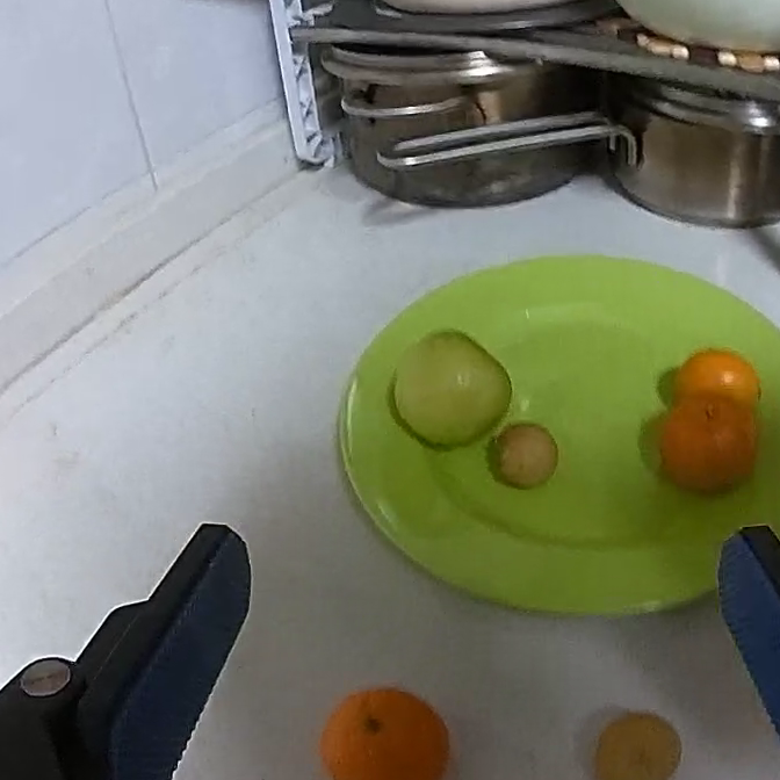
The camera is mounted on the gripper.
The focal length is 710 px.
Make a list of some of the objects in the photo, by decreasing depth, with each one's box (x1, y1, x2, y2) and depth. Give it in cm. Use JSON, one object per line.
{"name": "stainless steel pot", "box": [318, 45, 615, 207], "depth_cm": 43.7}
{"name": "orange fruit", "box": [673, 349, 760, 406], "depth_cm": 30.5}
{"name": "small brown round fruit", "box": [492, 423, 558, 489], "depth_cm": 28.6}
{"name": "orange fruit", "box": [658, 396, 759, 494], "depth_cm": 27.2}

